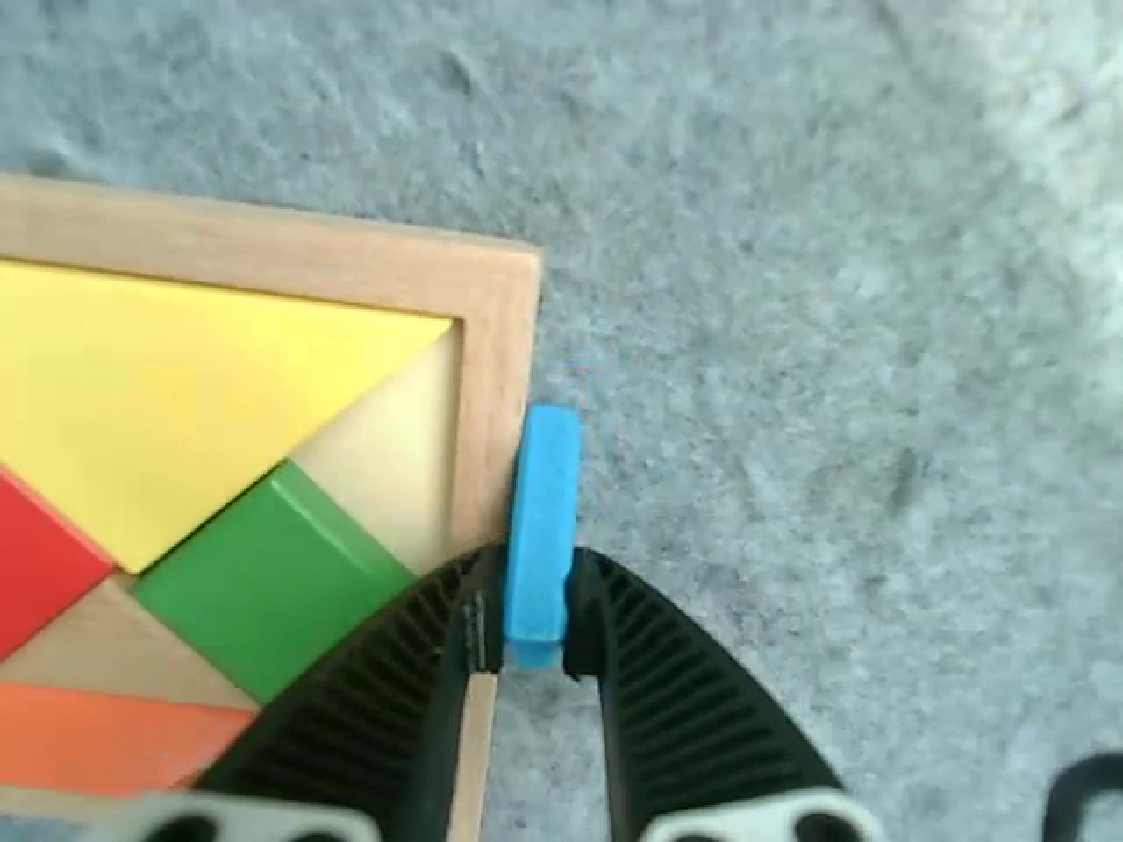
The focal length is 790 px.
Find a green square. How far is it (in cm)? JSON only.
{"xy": [278, 574], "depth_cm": 12.7}
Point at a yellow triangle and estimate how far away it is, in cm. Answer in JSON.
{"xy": [153, 395], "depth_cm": 11.6}
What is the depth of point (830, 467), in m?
0.131
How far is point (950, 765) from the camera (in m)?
0.157
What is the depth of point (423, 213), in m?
0.116
